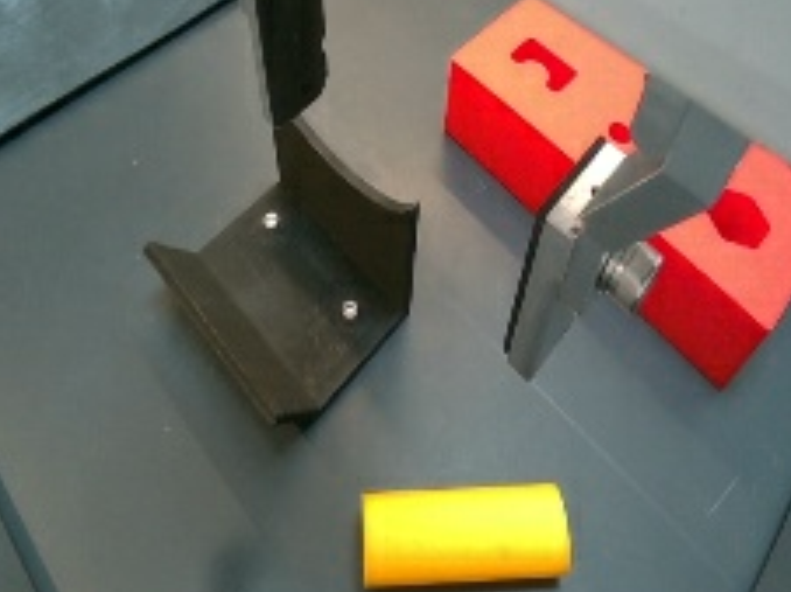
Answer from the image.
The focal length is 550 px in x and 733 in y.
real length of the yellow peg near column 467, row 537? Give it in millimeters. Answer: About 99 millimeters.
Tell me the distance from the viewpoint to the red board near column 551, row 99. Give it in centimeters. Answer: About 35.8 centimeters.
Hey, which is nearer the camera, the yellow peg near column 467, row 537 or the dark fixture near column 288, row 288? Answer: The yellow peg.
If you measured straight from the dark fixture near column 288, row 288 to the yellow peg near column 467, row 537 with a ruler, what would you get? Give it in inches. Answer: About 6.2 inches.
